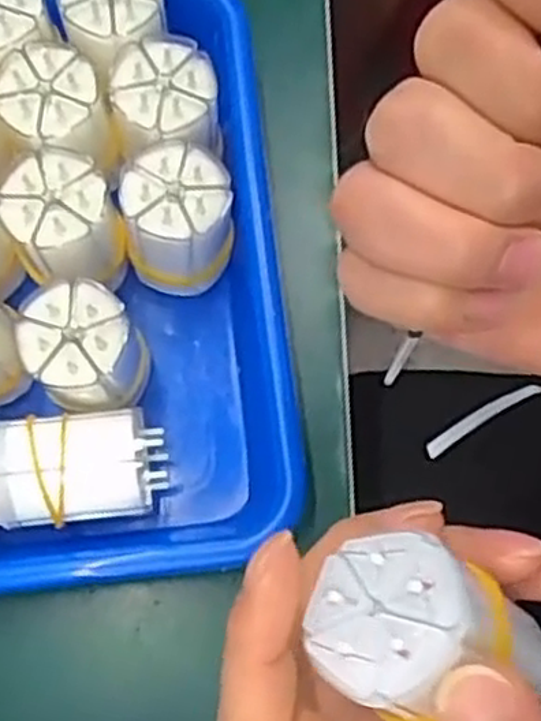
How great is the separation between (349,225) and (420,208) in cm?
2.0

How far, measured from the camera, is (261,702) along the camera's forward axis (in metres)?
0.194

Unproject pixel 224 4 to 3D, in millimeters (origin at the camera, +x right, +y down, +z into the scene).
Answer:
(-19, -148, 400)

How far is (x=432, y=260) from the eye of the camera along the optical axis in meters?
0.220

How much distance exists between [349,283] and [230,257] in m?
0.147

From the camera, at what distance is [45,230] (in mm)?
327

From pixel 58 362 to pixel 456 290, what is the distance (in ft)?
0.491

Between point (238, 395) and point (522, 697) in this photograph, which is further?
point (238, 395)

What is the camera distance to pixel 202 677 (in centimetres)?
35.1

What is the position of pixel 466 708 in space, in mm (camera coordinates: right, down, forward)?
(41, 72, 186)

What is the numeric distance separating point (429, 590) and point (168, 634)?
0.616ft

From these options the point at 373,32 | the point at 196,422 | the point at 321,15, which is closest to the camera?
the point at 196,422

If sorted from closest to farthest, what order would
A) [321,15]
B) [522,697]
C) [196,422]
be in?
[522,697], [196,422], [321,15]

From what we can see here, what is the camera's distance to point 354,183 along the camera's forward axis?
0.737 ft

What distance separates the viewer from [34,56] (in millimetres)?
347

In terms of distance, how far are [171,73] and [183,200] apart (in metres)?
0.049

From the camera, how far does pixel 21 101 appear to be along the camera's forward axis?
0.340m

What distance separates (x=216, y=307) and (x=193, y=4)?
127 millimetres

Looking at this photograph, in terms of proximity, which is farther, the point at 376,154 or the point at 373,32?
the point at 373,32

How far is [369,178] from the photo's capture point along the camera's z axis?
0.728 feet

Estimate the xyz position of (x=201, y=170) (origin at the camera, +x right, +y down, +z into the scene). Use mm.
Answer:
(-24, -67, 336)

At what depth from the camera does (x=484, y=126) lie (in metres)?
0.214

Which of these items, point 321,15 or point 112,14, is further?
point 321,15
